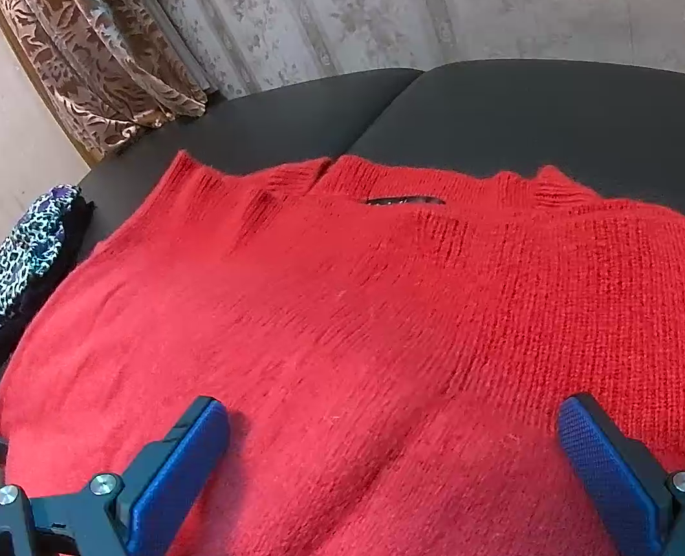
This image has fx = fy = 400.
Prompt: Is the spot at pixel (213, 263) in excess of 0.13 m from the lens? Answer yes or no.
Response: Yes

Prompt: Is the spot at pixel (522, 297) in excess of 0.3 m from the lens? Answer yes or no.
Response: No

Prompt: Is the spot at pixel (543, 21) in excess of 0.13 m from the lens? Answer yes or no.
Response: Yes

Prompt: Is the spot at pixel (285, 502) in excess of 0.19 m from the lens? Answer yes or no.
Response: No

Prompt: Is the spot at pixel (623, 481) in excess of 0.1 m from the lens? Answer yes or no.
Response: No

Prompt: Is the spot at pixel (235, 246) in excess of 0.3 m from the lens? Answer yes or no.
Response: No

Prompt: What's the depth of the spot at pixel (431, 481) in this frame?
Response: About 0.091 m

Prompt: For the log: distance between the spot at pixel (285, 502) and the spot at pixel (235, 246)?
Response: About 0.138 m

